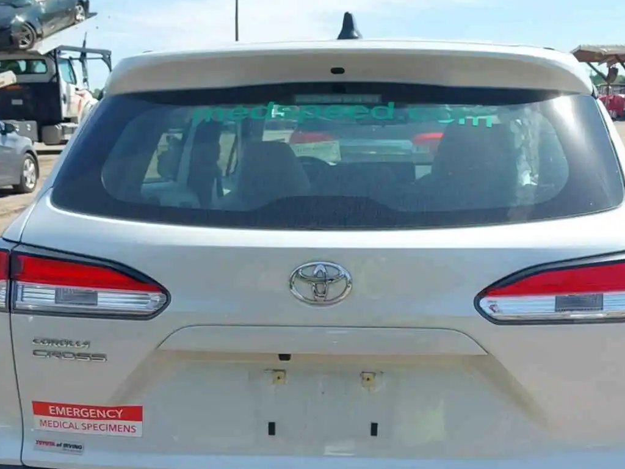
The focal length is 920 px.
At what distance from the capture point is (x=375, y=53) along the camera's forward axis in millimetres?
2513

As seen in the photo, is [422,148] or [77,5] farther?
[77,5]

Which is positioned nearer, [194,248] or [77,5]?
[194,248]

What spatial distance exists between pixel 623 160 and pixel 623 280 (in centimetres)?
45

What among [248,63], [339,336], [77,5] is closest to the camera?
[339,336]

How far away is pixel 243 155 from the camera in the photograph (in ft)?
8.22

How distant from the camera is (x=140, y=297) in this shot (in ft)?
7.32

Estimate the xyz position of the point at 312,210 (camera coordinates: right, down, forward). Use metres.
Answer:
(0.00, -0.06, 2.31)

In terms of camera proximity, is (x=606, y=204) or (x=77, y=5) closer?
(x=606, y=204)

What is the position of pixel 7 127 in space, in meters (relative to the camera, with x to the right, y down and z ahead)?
(-4.59, -1.59, 14.19)

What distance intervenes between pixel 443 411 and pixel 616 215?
25.9 inches

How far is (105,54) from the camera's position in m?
24.1

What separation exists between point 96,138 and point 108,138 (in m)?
0.04

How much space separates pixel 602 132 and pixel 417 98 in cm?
51

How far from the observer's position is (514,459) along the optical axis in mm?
2164

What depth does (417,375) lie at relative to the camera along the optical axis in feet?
7.16

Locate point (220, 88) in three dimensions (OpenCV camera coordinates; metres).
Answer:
(-0.25, -0.40, 2.56)

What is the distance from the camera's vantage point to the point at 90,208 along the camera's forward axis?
2.41 metres

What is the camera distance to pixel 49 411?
2.33 meters

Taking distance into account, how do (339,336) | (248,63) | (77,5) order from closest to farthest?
(339,336)
(248,63)
(77,5)

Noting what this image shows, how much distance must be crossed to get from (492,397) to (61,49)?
20.8m

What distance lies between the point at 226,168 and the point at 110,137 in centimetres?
35

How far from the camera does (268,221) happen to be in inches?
90.5
